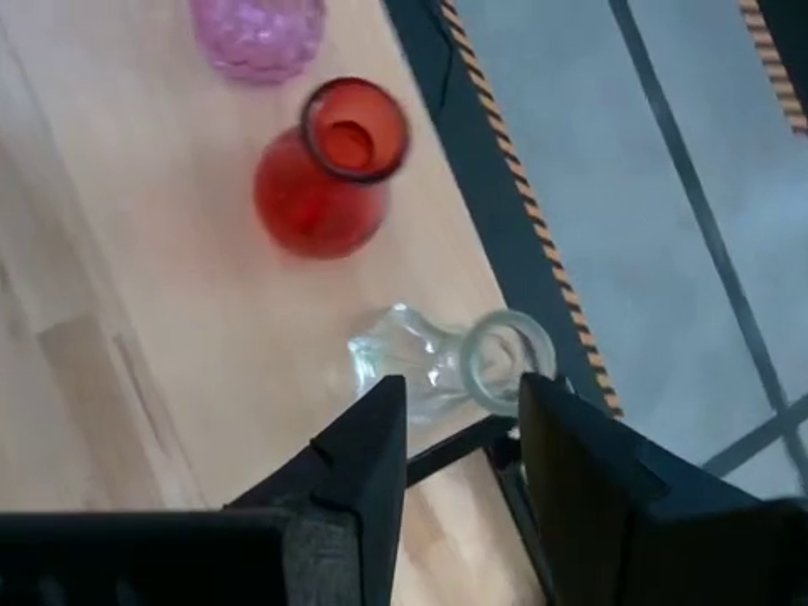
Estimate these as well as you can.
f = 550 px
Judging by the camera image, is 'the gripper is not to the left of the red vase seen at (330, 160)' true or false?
true
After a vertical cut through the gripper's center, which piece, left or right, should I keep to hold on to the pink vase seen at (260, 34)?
left
